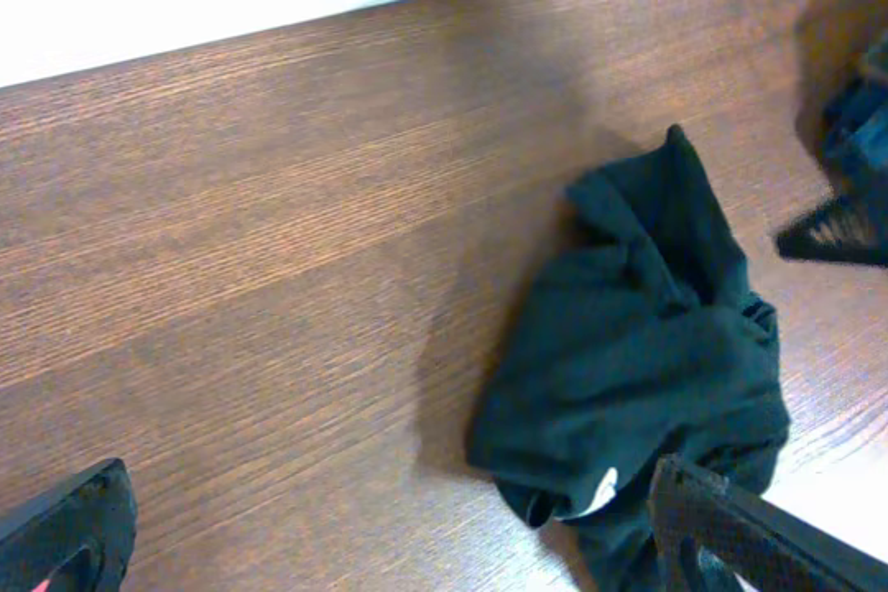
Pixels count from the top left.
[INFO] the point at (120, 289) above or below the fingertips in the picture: above
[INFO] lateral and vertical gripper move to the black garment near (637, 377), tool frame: 5 inches right, then 4 inches down
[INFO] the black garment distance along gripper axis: 7 inches
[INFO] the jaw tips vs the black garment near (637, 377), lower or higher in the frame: lower
